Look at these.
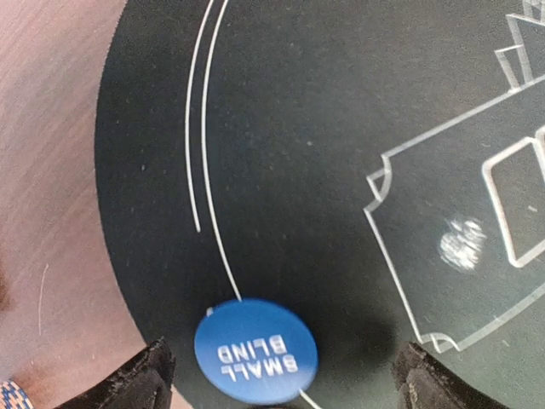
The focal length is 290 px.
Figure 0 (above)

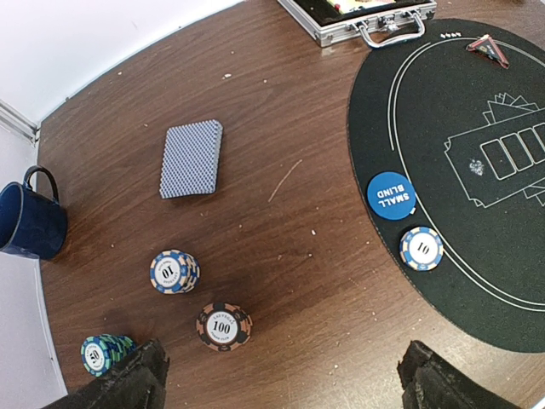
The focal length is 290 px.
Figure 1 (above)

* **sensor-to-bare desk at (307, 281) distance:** 0.255 m.
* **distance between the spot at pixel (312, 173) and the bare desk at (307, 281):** 0.107 m.
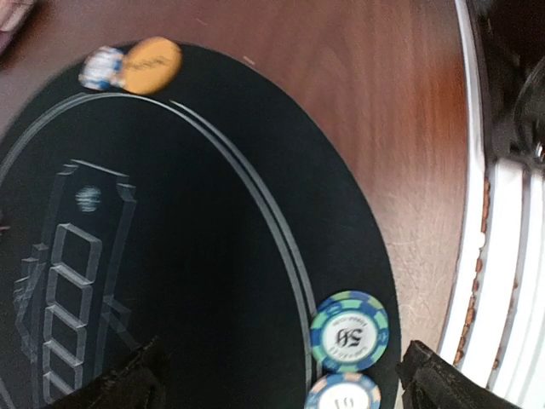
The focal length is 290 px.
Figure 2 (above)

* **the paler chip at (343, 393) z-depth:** 0.129 m.
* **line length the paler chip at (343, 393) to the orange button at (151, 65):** 0.245 m.
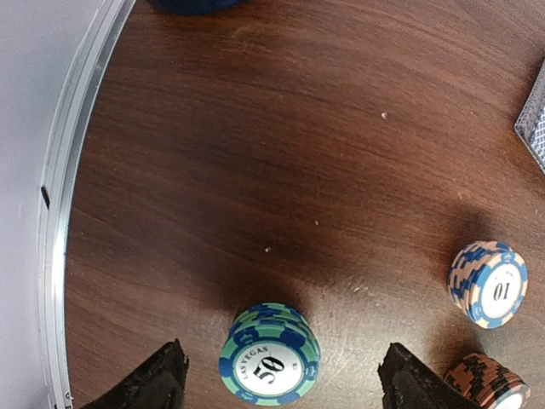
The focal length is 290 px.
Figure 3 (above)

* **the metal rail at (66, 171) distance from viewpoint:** 0.131 m.
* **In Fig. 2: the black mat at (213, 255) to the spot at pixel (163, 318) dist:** 0.052 m.
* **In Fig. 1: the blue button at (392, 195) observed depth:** 0.260 m.
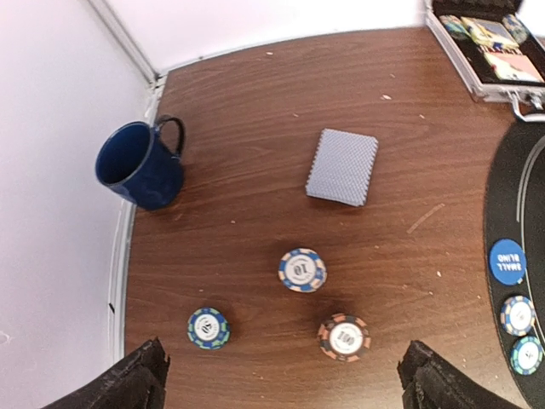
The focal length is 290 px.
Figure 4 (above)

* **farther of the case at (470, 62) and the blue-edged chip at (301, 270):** The case.
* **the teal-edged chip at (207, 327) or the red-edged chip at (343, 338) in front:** The red-edged chip.
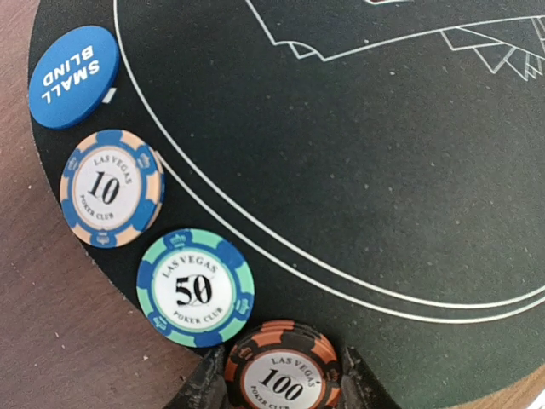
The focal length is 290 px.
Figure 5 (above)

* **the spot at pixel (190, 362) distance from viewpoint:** 0.095 m.
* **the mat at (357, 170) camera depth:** 0.097 m.
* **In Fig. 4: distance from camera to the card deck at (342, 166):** 0.303 m.
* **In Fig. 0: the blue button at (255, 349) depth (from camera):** 0.101 m.
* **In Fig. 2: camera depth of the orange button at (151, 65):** 0.177 m.
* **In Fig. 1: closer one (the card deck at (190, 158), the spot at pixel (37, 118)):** The card deck at (190, 158).
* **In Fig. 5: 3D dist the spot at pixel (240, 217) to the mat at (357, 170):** 0.044 m.
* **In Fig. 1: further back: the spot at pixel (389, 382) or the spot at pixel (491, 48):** The spot at pixel (491, 48).
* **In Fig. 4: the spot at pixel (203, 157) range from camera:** 0.374 m.
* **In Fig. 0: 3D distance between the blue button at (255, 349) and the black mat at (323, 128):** 0.085 m.
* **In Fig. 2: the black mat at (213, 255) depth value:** 0.155 m.
